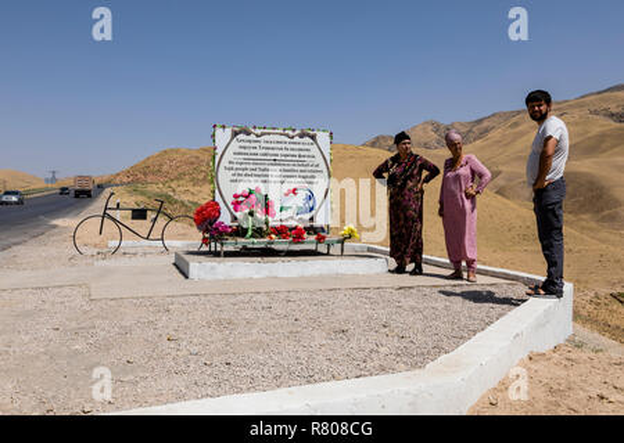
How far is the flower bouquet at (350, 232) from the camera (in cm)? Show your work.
Edge pixels: (340, 234), (359, 234)
Real size: about 30.2 cm
Size in pixels = 359 - 340 = 19 px
Focal length: about 490 px
Distance = focal length * real size / size in pixels = 490 * 30.2 / 19 = 778.8 cm
